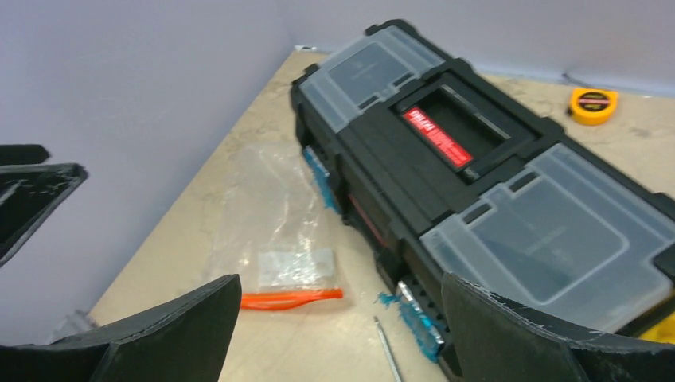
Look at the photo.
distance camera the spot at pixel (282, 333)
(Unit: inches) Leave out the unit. 19.3
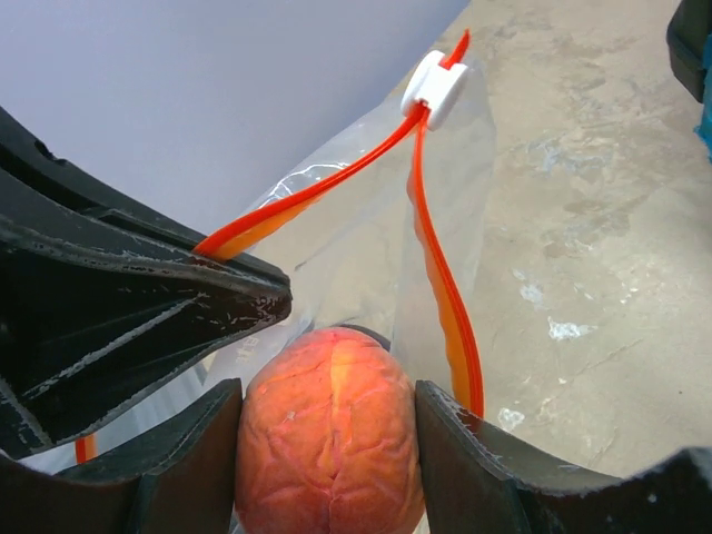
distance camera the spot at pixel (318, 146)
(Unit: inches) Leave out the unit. 22.2
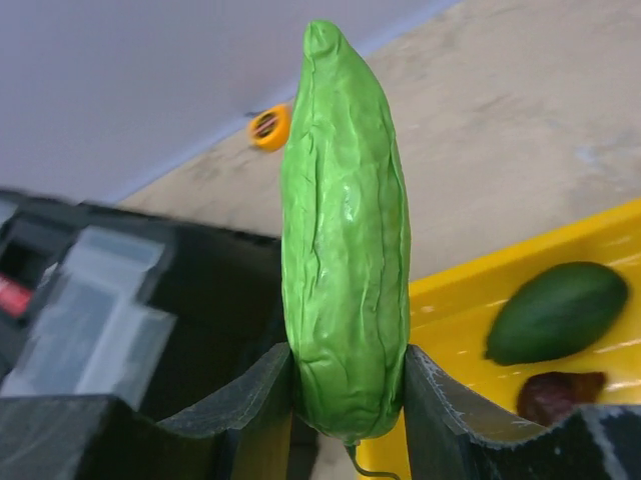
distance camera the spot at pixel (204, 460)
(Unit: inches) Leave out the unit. 2.0
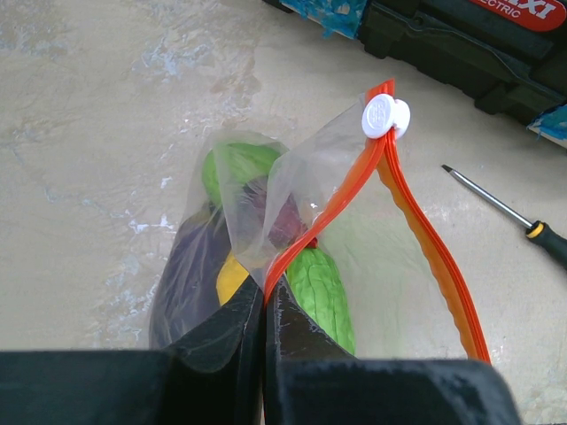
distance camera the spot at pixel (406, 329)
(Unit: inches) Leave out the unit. 13.7
